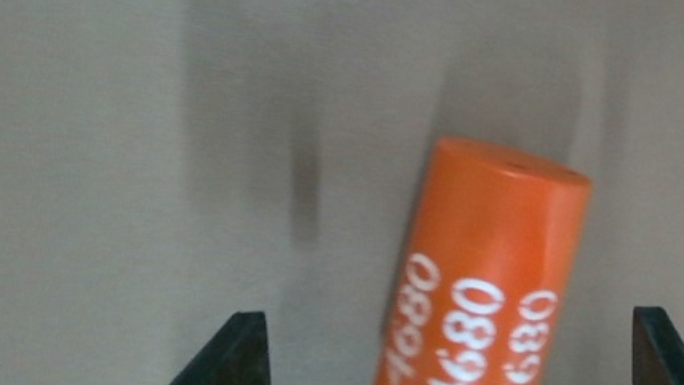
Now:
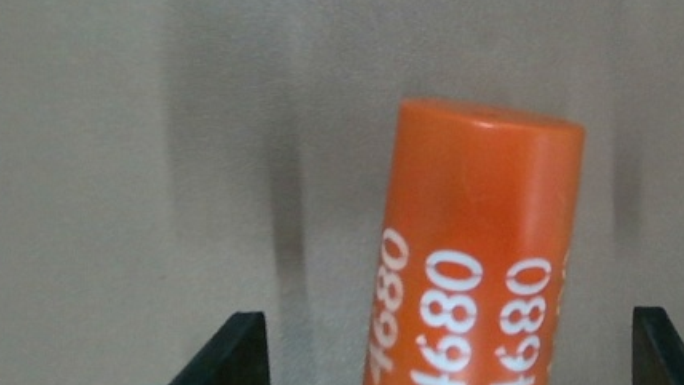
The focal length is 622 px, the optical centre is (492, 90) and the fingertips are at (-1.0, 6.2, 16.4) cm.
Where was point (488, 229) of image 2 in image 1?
[508, 264]
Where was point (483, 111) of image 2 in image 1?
[508, 160]
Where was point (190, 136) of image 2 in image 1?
[209, 133]
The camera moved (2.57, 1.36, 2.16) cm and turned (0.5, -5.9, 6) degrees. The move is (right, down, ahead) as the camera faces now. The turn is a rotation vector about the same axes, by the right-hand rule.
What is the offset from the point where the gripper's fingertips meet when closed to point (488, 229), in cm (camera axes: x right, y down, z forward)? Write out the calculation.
Same point in image 1: (508, 264)
Lens distortion: small
With the camera's turn undone = (508, 264) rotated by (-0.5, 5.9, -6) degrees = (591, 266)
Disparity in x = 591 - 488 = 103 px
Pixels from centre = 591 - 492 = 99 px
Depth = (focal length × move right - pixels from centre × move ahead) / disparity = (622 × 2.57 - 99 × 2.16) / 103 = (1598.54 - 213.84) / 103 = 1384.7 / 103 = 13.4 cm
Right of the camera = (x - centre x) × depth / focal length = (488 - 492) × 13.4 / 622 = -0.1 cm
Down from the camera = (y - centre y) × depth / focal length = (229 - 90) × 13.4 / 622 = 3.0 cm
From the fingertips = (right, down, depth) - fingertips = (-0.1, 3.0, 13.4) - (-1.0, 6.2, 16.4) = (0.9, -3.2, -3.0) cm
Would the fingertips close on that exact spot? no
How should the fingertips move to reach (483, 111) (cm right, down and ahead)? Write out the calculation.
Same point in image 1: (508, 160)
Lens distortion: small
With the camera's turn undone = (508, 160) rotated by (-0.5, 5.9, -6) degrees = (580, 161)
Disparity in x = 580 - 483 = 97 px
Pixels from centre = 580 - 492 = 88 px
Depth = (focal length × move right - pixels from centre × move ahead) / disparity = (622 × 2.57 - 88 × 2.16) / 97 = (1598.54 - 190.08) / 97 = 1408.46 / 97 = 14.5 cm
Right of the camera = (x - centre x) × depth / focal length = (483 - 492) × 14.5 / 622 = -0.2 cm
Down from the camera = (y - centre y) × depth / focal length = (111 - 90) × 14.5 / 622 = 0.5 cm
From the fingertips = (right, down, depth) - fingertips = (-0.2, 0.5, 14.5) - (-1.0, 6.2, 16.4) = (0.8, -5.7, -1.9) cm
Would the fingertips close on that exact spot? no
